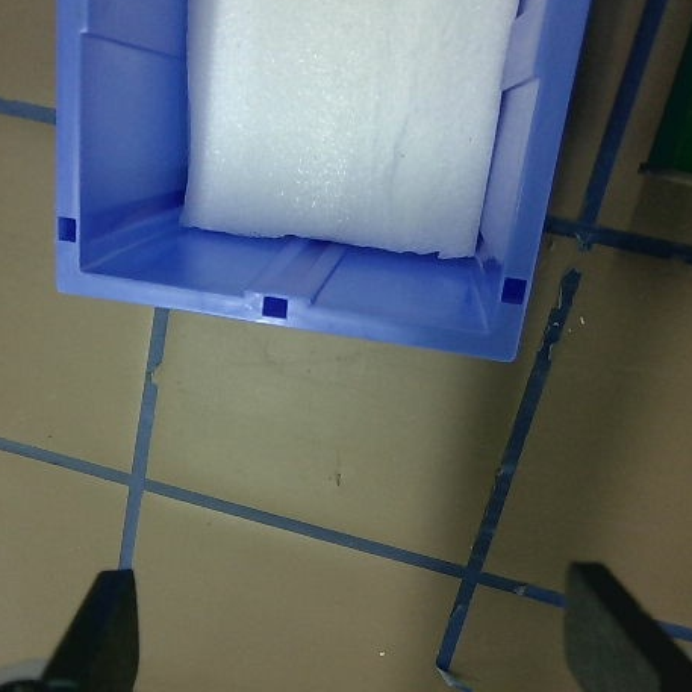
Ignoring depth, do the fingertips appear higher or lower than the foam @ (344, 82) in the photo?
lower
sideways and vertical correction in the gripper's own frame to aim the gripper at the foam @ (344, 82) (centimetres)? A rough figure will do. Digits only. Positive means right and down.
[2, -17]
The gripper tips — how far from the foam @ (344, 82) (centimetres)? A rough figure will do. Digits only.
28
